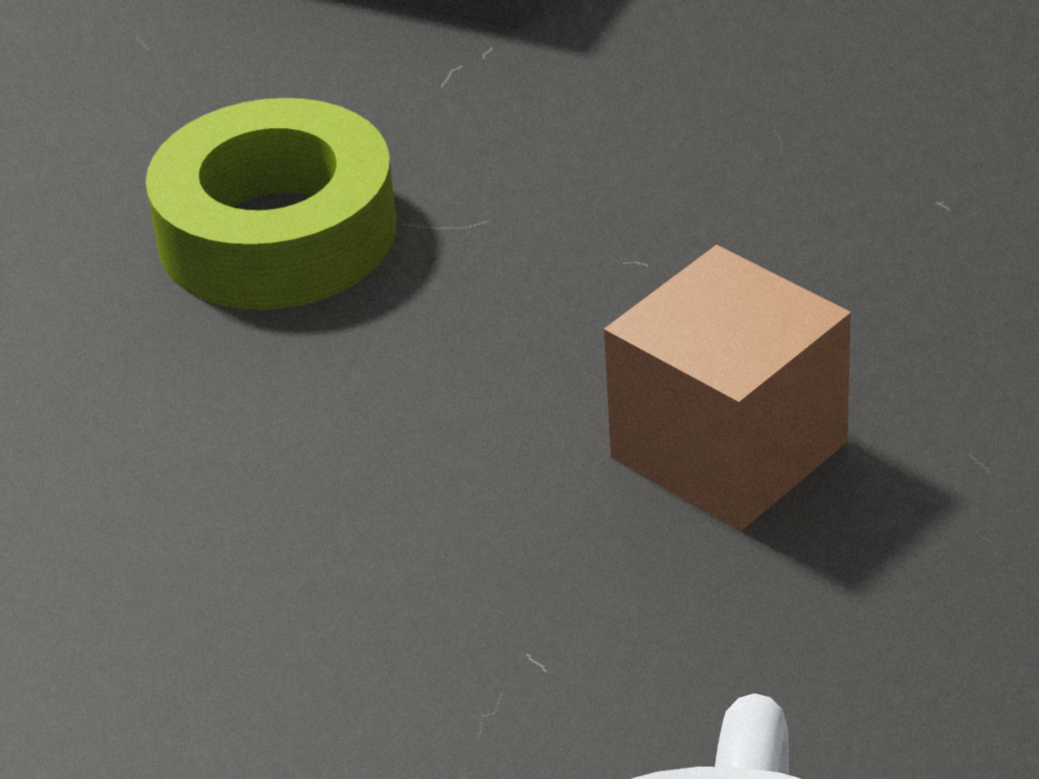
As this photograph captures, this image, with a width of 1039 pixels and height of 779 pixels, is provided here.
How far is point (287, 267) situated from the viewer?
614 millimetres

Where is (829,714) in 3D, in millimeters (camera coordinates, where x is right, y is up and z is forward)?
(59, -62, 519)

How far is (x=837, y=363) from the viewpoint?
1.832 ft

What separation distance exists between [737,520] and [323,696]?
0.303ft

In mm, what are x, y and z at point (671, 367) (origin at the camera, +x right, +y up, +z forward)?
(30, 4, 544)

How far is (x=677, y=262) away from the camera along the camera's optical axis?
2.052 ft

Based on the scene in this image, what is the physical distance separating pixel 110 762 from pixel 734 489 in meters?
0.135

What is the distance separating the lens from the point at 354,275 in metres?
0.625

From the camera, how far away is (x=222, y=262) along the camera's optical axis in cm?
61.5

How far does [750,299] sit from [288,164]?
0.462 feet

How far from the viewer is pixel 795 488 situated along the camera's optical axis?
566 millimetres

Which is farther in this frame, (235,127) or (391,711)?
(235,127)

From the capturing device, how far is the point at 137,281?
2.074 ft

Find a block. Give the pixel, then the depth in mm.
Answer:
(728, 385), 538 mm

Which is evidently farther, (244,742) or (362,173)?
(362,173)

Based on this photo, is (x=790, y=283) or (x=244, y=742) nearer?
(x=244, y=742)

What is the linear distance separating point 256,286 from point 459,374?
53 mm

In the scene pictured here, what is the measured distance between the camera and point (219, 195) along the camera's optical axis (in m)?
0.646
